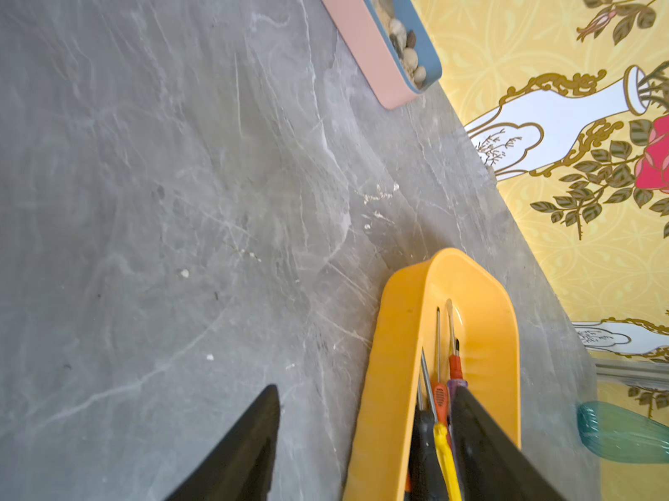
lateral move to align with the yellow handle = 6.8 centimeters right
viewer distance to the yellow handle = 24.0 centimeters
Image vertical correction to aim the fingers at the yellow handle = Down
